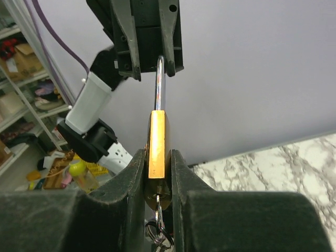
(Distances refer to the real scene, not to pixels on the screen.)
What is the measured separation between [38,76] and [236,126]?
6.377ft

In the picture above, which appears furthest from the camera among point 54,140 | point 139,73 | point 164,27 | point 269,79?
point 54,140

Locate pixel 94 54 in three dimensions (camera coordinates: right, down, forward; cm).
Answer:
(-23.2, -22.6, 63.7)

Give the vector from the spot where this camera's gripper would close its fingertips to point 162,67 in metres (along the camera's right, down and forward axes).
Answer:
(0.000, -0.072, 0.031)

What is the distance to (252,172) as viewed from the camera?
717 millimetres

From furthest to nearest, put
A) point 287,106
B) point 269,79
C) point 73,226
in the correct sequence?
point 287,106 > point 269,79 > point 73,226

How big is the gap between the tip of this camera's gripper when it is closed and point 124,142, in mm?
705

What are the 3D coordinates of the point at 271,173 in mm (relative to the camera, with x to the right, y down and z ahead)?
(344, 156, 689)

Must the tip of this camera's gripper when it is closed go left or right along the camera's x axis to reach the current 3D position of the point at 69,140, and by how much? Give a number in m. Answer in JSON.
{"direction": "left", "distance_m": 0.233}

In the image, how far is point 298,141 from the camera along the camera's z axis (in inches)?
30.33

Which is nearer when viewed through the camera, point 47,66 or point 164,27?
point 164,27

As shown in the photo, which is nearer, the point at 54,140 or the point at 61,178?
the point at 61,178

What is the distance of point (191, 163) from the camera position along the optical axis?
2.934 feet

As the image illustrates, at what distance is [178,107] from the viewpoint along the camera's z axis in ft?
2.476

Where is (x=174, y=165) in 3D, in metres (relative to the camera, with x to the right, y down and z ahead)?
(0.002, 0.020, 0.108)

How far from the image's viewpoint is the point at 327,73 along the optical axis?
694 millimetres

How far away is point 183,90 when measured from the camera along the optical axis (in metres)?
0.721

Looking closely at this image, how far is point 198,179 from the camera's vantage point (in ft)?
0.296

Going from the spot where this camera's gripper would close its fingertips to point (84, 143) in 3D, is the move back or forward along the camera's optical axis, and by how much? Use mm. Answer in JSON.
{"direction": "forward", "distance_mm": 336}

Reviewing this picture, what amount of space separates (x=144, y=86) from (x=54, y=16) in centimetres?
32.3

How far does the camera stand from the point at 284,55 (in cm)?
66.0

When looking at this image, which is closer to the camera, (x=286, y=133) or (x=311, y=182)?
(x=311, y=182)

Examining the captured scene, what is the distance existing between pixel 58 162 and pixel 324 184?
2.238 metres

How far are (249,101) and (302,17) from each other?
29.2 cm

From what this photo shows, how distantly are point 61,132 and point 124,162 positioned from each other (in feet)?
0.554

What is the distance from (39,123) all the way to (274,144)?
2.585m

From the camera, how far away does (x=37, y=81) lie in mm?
2140
